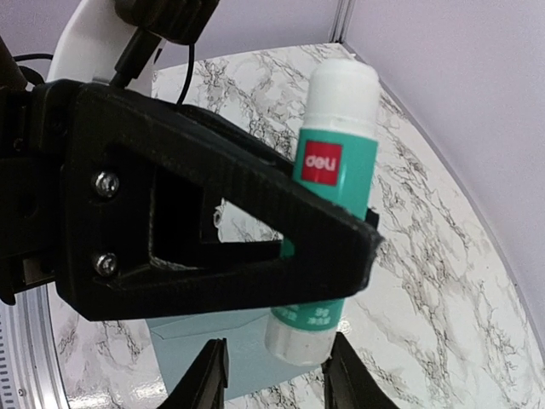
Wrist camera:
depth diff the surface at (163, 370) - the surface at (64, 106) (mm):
236
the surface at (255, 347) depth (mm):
322
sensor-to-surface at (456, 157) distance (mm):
493
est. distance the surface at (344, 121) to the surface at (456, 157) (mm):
567
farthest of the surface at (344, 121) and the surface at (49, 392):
surface at (49, 392)
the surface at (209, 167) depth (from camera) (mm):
60
